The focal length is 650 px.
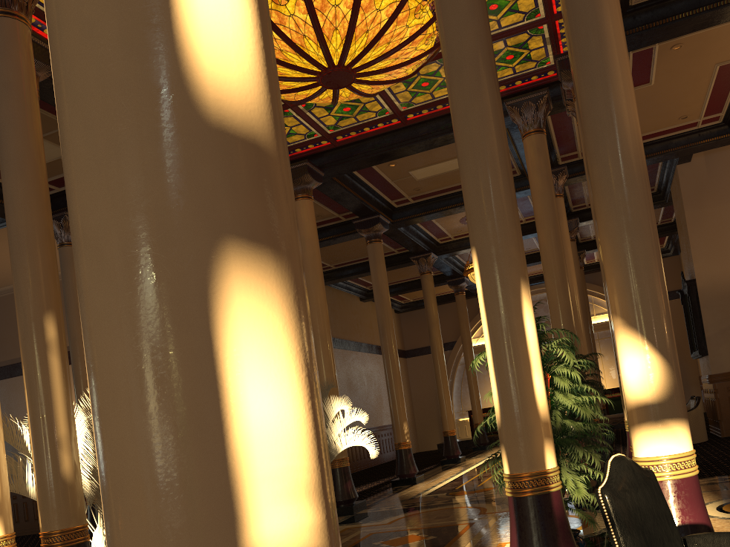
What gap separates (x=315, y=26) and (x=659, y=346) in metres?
5.39

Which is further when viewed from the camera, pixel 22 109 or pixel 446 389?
pixel 446 389

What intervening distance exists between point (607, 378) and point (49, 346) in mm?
22172

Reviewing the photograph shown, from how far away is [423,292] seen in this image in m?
18.2

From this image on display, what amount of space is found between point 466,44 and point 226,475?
4.17 m

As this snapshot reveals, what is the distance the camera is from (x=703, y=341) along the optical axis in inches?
518

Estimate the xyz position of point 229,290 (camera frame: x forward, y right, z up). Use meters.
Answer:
(0.93, -0.19, -0.03)

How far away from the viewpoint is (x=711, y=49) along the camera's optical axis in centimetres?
1012

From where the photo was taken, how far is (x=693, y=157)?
1392cm

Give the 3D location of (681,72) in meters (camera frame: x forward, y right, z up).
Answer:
(10.70, 5.02, 3.19)

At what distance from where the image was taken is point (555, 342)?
4.53 metres

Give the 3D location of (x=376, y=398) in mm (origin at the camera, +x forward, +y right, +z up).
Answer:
(23032, 467, -4482)

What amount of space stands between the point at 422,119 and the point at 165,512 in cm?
1056

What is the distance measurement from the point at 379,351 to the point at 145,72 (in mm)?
23572

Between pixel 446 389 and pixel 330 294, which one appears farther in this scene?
pixel 330 294

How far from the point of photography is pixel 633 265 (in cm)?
388

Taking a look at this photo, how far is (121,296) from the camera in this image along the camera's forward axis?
36.2 inches

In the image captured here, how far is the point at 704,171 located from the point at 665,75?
13.2 feet

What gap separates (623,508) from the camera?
7.47ft

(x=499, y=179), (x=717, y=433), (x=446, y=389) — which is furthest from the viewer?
(x=446, y=389)

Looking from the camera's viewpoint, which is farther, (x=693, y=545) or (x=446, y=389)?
(x=446, y=389)

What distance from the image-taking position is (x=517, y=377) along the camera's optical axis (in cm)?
402

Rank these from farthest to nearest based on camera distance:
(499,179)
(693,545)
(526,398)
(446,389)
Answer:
1. (446,389)
2. (499,179)
3. (526,398)
4. (693,545)
